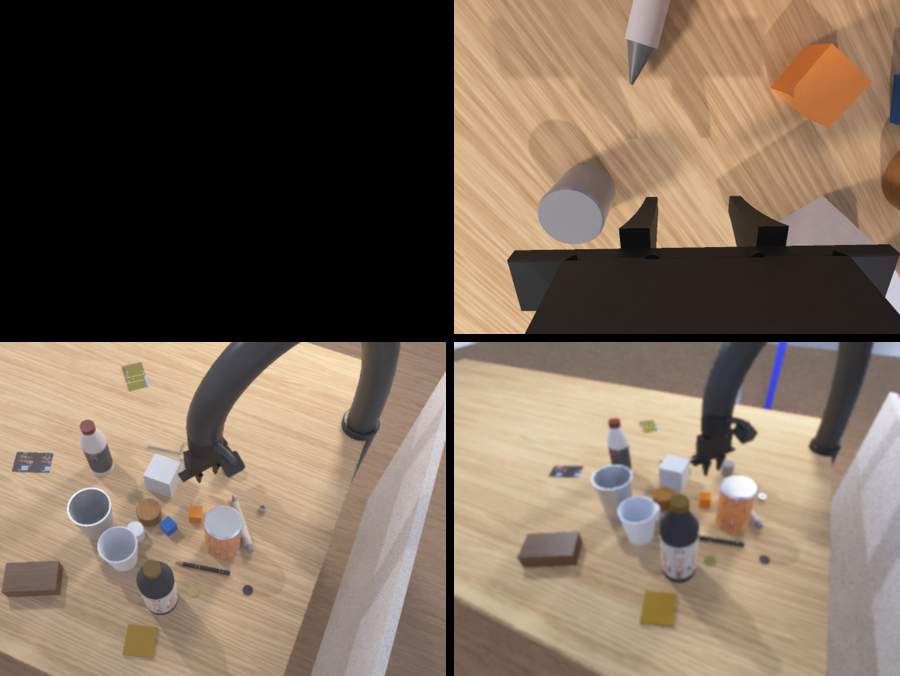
1. How far apart, point to point, are the block at pixel (821, 83) and the cylinder at pixel (577, 205)? I need it in inches.
5.2 inches.
2. As seen in the photo, which lies farther from the camera: the block at pixel (821, 83) or point (564, 73)?
Point (564, 73).
3. The cylinder at pixel (577, 205): more than 10 inches from the lens or not? Reply YES or NO.
NO.
